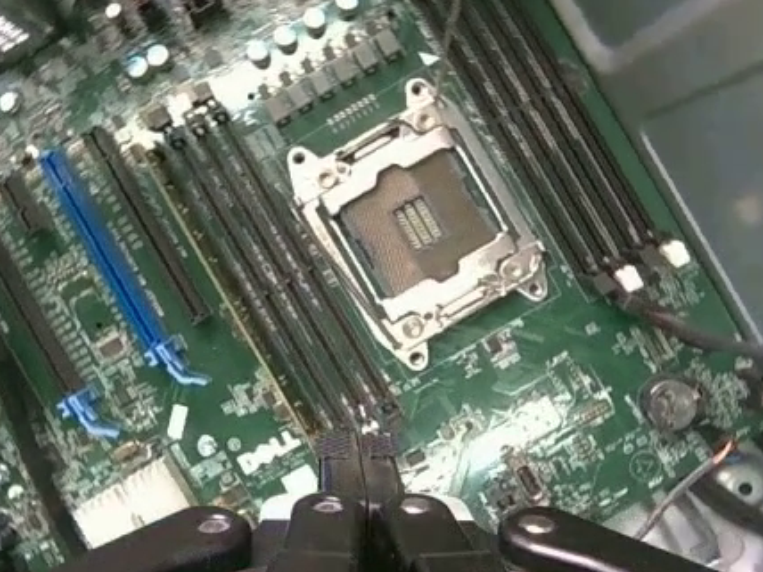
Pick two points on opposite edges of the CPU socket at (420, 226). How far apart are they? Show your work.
Actual span: about 8.4 cm
Opposite edges: (365, 133), (471, 313)
Apparent span = sqrt((471 - 365)^2 + (313 - 133)^2) = 209 px
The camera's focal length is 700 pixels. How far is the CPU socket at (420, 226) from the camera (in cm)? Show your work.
Depth = focal length * actual span / apparent span = 700 * 8.4 / 209 = 28.1 cm
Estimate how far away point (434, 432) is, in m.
0.288
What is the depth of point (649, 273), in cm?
28.2
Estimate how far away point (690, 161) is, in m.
0.257
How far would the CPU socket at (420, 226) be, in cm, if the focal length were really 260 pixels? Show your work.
Depth = focal length * actual span / apparent span = 260 * 8.4 / 209 = 10.4 cm
